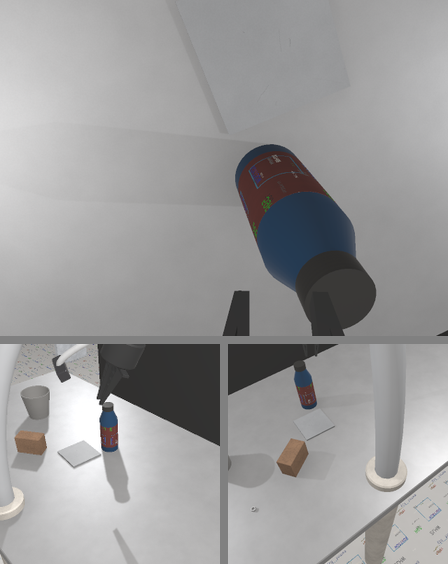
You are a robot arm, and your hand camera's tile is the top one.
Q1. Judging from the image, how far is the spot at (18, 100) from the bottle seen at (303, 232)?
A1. approx. 183 mm

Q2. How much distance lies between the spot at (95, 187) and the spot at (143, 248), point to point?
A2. approx. 55 mm

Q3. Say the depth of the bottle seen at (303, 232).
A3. approx. 177 mm

